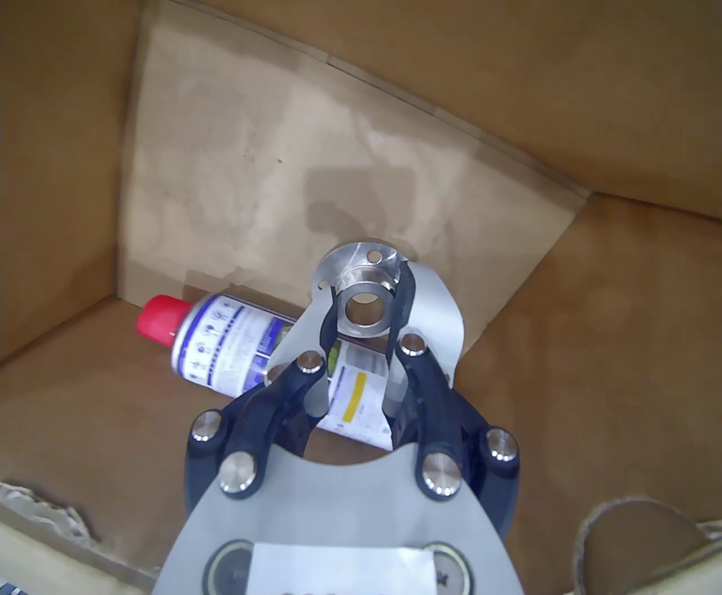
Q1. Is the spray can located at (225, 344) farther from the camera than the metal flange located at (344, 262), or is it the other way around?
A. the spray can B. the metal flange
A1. A

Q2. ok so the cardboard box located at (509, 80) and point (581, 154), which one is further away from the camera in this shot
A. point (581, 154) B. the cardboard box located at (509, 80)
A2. A

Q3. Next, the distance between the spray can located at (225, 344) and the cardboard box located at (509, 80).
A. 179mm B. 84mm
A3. A

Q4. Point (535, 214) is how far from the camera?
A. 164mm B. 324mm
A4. A

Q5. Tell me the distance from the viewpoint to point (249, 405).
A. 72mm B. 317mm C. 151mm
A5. A

